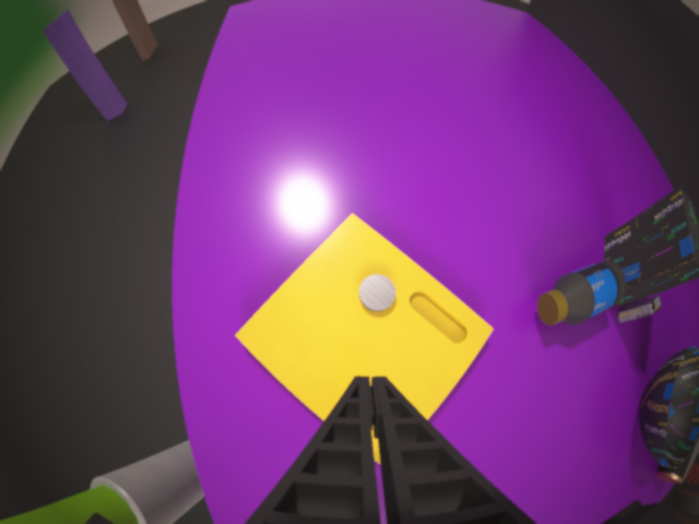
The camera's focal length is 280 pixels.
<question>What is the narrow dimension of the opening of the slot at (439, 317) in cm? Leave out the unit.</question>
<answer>1.7</answer>
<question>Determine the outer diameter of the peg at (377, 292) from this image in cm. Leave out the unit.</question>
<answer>2.8</answer>
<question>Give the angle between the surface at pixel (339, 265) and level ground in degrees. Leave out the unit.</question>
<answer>0</answer>
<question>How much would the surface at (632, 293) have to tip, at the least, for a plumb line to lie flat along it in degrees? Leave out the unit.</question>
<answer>0</answer>
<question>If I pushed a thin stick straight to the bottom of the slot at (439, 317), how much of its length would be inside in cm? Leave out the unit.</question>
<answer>0.5</answer>
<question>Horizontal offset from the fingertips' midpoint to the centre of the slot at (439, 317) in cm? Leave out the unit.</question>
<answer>7.5</answer>
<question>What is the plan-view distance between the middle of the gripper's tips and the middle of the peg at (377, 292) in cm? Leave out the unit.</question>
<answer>6.2</answer>
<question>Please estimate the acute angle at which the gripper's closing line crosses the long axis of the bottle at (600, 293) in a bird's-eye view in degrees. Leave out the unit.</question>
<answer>14</answer>
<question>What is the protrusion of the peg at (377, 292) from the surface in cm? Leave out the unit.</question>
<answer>0.7</answer>
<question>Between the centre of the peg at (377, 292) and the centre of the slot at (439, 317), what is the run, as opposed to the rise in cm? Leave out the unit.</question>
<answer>5.3</answer>
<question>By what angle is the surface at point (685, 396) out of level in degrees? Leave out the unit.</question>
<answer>60</answer>
